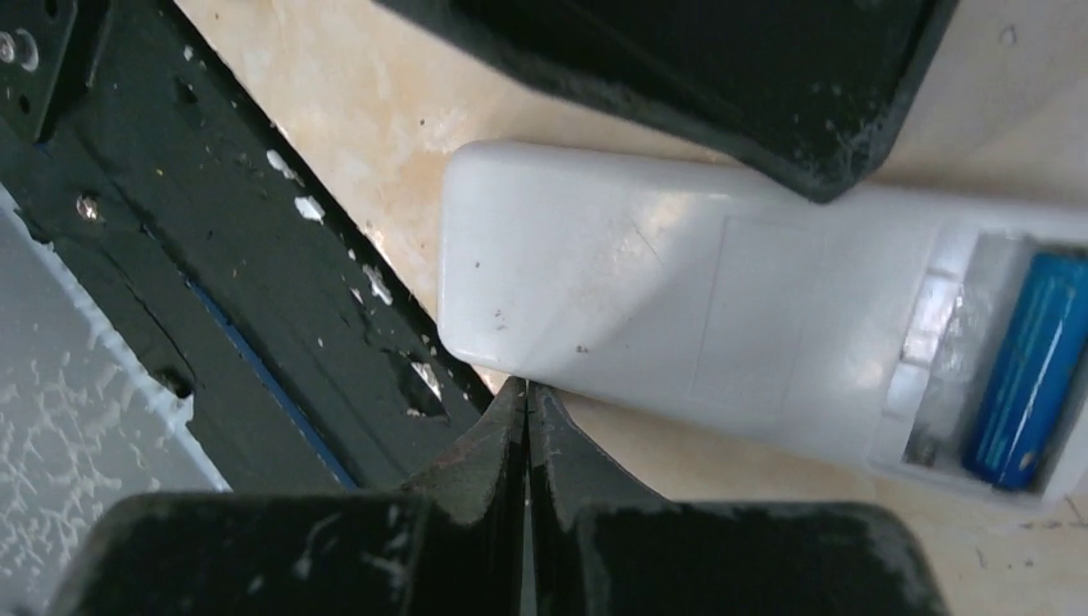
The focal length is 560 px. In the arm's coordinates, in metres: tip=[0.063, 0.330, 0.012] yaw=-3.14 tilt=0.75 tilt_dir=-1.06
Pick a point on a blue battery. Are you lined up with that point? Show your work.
Blue battery: pixel (1048, 326)
Spot straight below the gripper: (533, 385)
Error right in the image ~ 0.101 m
Error up in the image ~ 0.031 m
Image right, in the arm's axes = (cos(yaw), sin(yaw)) = (cos(-3.14), sin(-3.14)) = (-1.000, -0.002)
Image up, in the arm's axes = (-sin(yaw), cos(yaw)) = (0.002, -1.000)
Move = error right * image right + error up * image up = 0.101 * (-1.000, -0.002) + 0.031 * (0.002, -1.000) = (-0.101, -0.031) m
Goal = tip + move = (0.063, 0.330) + (-0.101, -0.031) = (-0.038, 0.299) m
Distance to move = sqrt((-0.101)**2 + (-0.031)**2) = 0.106 m
Lined up (within 0.02 m)? 0.106 >= 0.02, so no
